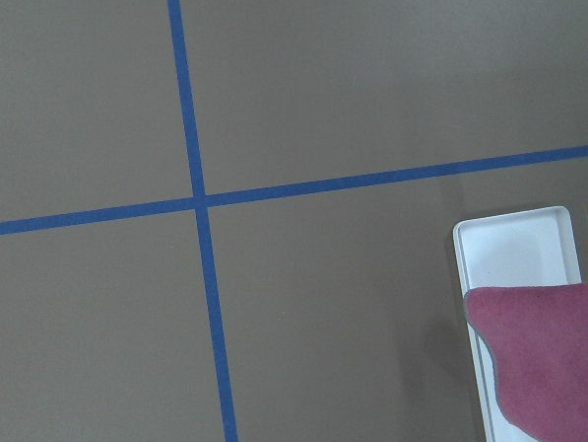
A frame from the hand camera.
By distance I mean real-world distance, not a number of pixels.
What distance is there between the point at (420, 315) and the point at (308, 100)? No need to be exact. Roughly 21 centimetres.
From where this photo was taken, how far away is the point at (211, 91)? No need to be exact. Roughly 39 centimetres.
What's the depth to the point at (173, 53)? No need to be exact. Roughly 39 centimetres.
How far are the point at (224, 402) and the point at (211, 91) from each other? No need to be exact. Roughly 26 centimetres.
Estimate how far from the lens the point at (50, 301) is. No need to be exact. Roughly 37 centimetres.
